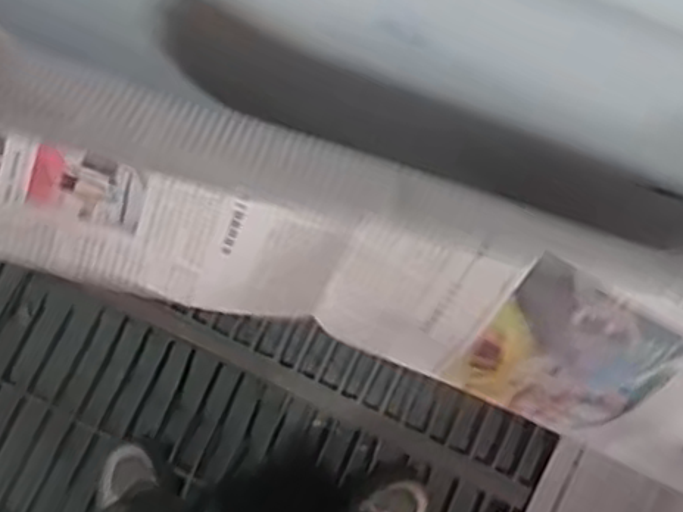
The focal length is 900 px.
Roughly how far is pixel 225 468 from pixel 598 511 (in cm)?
58.4

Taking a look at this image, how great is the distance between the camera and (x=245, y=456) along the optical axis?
1.508 metres

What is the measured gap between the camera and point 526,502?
4.722ft

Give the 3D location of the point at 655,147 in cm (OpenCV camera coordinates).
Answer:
(20.0, -7.0, 56.6)

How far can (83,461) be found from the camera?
1515 millimetres

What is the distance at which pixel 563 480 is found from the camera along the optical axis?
1.439 metres

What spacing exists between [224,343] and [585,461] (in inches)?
23.79

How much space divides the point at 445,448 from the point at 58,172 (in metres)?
1.139

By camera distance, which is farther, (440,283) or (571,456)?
(571,456)

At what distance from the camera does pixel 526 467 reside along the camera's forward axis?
145.5cm

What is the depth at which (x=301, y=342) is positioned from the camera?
1515mm

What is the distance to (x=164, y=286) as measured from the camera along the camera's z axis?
0.477 metres

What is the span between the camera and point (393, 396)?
150.9 centimetres

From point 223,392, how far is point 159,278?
3.524 ft

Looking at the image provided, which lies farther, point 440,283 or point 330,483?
point 330,483

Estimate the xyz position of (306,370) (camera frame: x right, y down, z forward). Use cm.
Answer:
(-5.7, 18.0, 150.7)

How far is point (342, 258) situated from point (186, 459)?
1120mm

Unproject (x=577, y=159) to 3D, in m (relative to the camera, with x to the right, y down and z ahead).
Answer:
(0.155, -0.065, 0.586)

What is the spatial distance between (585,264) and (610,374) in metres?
0.067

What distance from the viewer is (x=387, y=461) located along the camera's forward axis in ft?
4.899
